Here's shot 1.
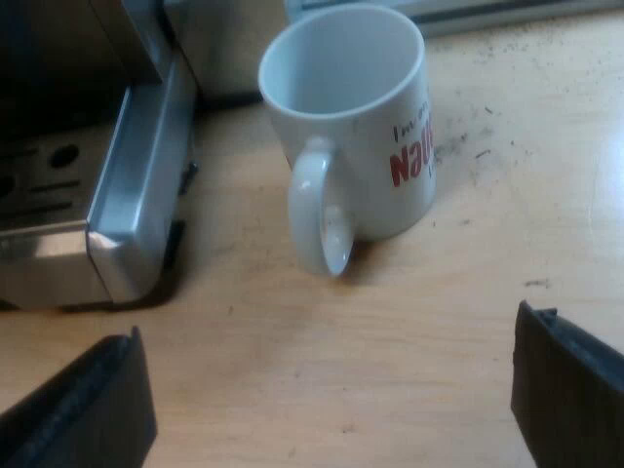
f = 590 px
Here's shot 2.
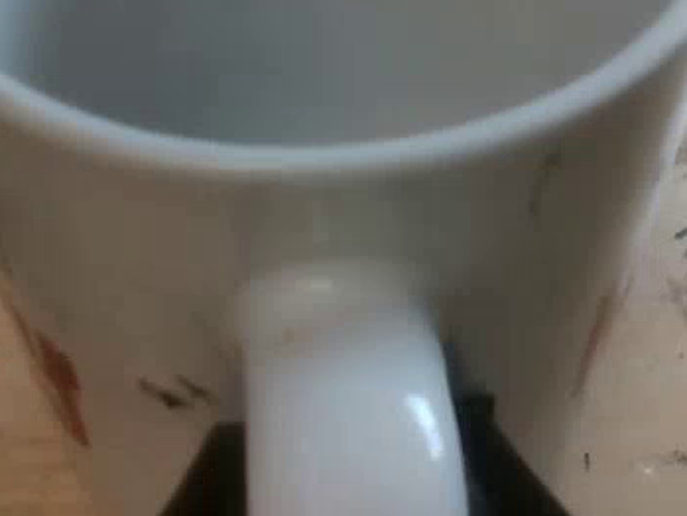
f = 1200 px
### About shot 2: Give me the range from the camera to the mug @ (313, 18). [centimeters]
Approximately 16.9 cm

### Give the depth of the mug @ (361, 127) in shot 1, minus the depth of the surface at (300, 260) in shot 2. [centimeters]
17.0 cm

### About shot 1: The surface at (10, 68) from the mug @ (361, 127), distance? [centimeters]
Approximately 24.3 cm

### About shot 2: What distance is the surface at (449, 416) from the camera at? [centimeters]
Approximately 9.4 cm

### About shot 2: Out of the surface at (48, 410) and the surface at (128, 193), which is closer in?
The surface at (128, 193)

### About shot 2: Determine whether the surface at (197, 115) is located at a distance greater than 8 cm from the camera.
Yes

